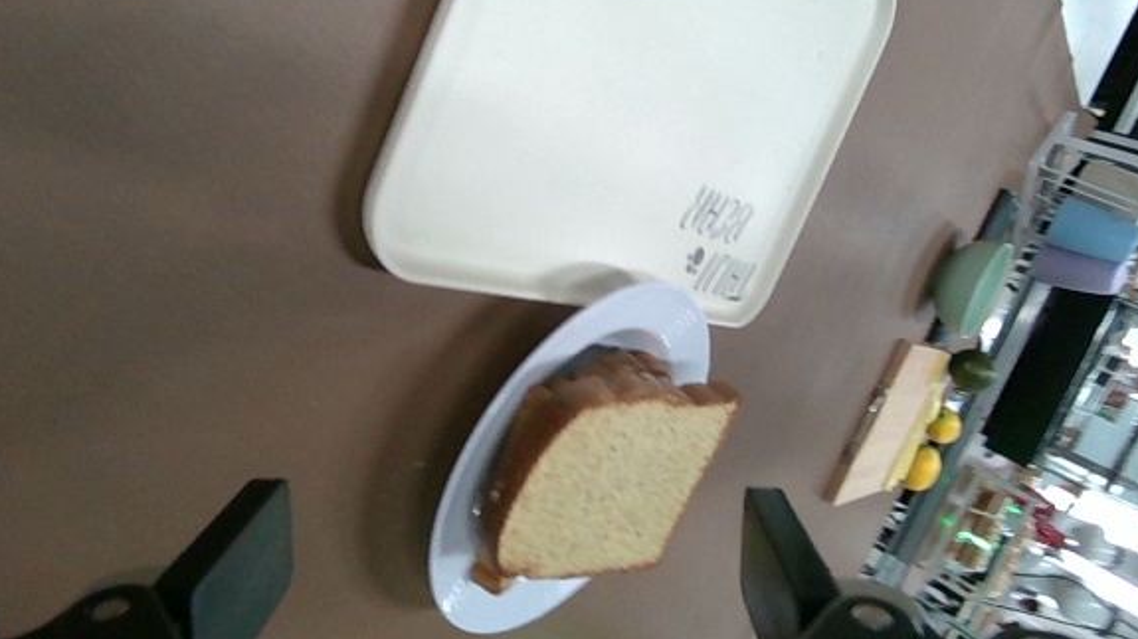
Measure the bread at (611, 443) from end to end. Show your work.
Actual span: about 13.5 cm
Edges: (549, 578), (653, 356)
Span in the image = sqrt((653 - 549)^2 + (578 - 356)^2) = 245 px
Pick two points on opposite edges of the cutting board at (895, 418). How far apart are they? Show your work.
Actual span: about 23.4 cm
Edges: (857, 497), (931, 346)
Span in the image = sqrt((931 - 857)^2 + (497 - 346)^2) = 168 px
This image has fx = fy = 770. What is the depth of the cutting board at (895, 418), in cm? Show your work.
Distance = focal length * actual span / span in the image = 770 * 23.4 / 168 = 107.2 cm
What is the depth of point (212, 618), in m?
0.118
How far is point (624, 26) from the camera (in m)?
0.363
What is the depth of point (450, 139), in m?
0.313
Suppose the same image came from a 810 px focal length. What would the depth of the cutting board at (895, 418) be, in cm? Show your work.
Distance = focal length * actual span / span in the image = 810 * 23.4 / 168 = 112.8 cm
